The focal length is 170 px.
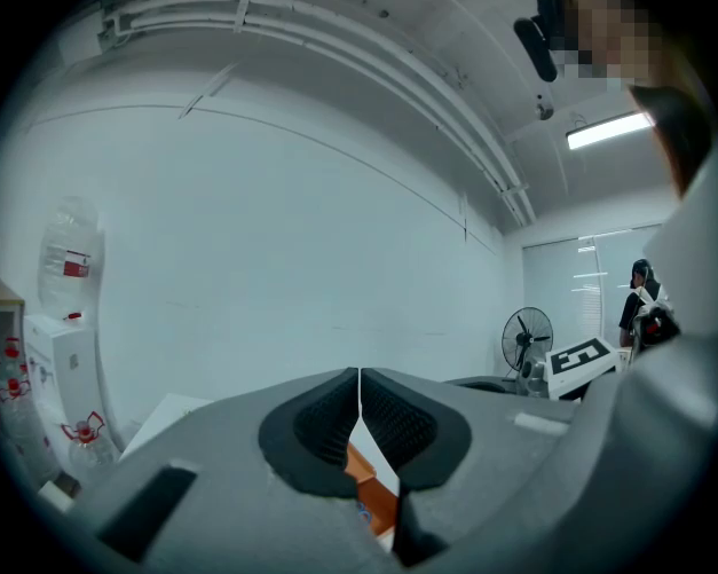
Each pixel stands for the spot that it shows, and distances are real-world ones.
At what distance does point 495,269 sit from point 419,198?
165.1cm

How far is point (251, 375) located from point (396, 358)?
2.787 feet

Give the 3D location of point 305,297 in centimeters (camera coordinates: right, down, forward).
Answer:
(-26.4, 5.1, 82.5)

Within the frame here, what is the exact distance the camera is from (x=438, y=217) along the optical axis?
1422 millimetres

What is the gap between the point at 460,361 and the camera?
1478 mm

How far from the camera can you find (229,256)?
0.667 m

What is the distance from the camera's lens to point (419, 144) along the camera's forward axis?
1439mm

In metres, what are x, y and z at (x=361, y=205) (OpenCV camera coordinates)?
(0.014, -0.511, 1.024)

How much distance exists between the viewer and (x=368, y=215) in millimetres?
1042

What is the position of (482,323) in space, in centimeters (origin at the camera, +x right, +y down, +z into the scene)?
(143.3, 43.0, 173.9)

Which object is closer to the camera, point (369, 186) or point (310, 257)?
point (310, 257)

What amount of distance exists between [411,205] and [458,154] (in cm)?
175.3

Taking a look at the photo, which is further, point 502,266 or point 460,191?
point 502,266

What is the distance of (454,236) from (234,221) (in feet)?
5.715

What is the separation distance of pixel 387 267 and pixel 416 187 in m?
0.817

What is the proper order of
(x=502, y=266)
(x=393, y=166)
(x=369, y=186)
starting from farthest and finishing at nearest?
1. (x=502, y=266)
2. (x=393, y=166)
3. (x=369, y=186)

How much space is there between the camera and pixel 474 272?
169.2 cm

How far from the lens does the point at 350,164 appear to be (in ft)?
3.311

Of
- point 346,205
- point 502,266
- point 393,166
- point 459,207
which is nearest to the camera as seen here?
point 346,205

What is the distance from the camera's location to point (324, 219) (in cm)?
89.9

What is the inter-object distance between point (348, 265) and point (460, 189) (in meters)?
1.842

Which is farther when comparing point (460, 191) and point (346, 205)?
point (460, 191)

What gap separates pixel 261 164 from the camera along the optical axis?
2.417ft
